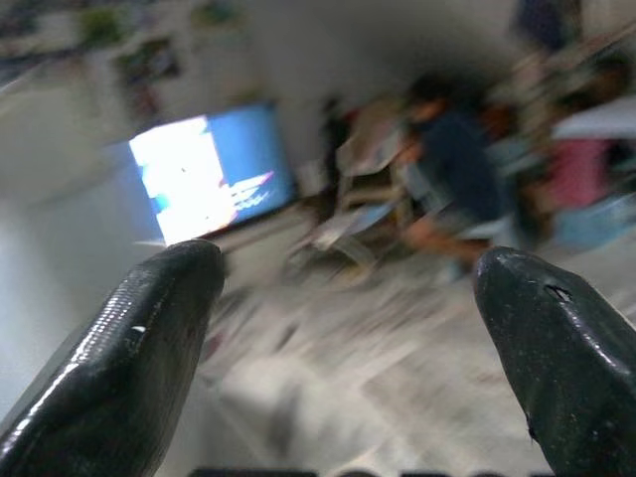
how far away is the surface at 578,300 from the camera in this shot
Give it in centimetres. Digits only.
6.9

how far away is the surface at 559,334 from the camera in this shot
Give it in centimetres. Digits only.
6.9

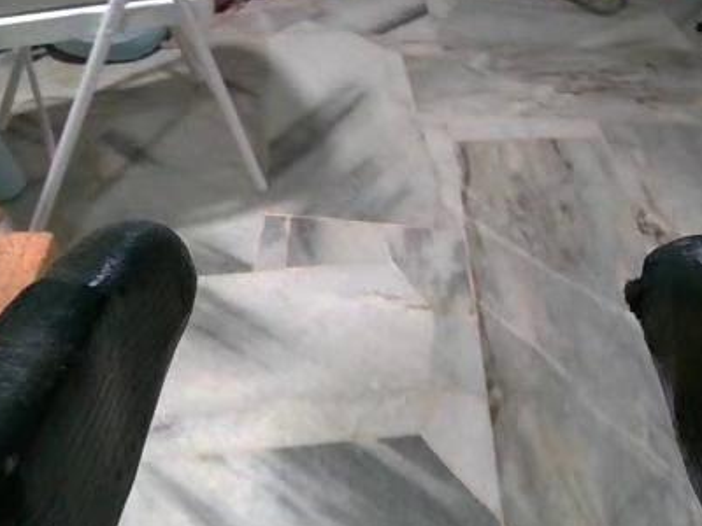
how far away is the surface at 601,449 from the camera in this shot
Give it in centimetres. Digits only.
96.8

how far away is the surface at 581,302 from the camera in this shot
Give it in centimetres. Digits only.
114.1

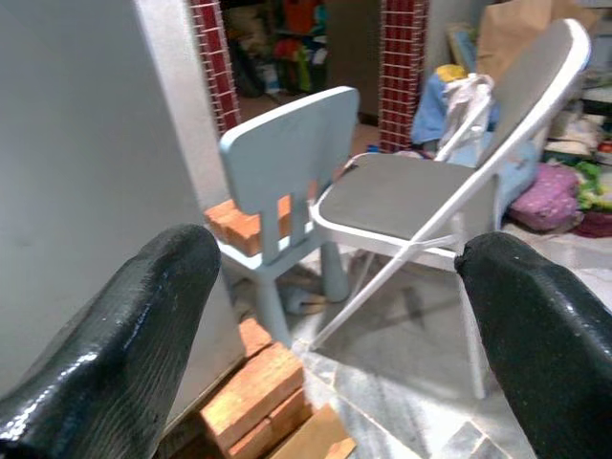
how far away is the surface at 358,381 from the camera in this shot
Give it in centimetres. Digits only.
94.7

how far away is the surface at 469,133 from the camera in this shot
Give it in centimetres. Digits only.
95.9

